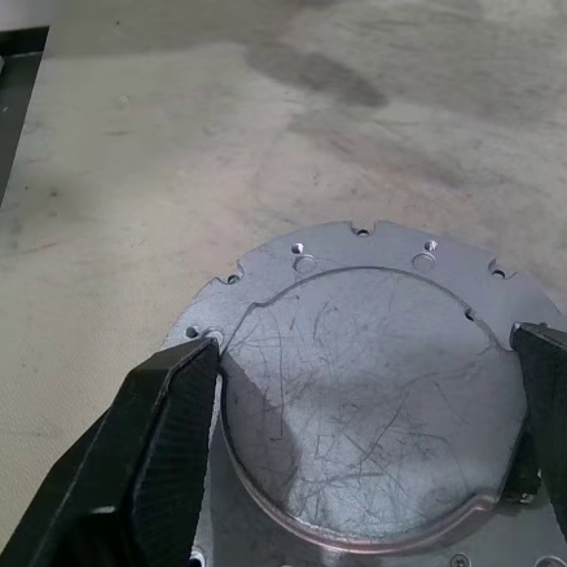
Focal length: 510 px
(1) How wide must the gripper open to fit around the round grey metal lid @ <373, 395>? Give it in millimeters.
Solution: Somewhere near 71mm.
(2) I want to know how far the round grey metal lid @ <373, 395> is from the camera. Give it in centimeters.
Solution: Its depth is about 9.8cm.
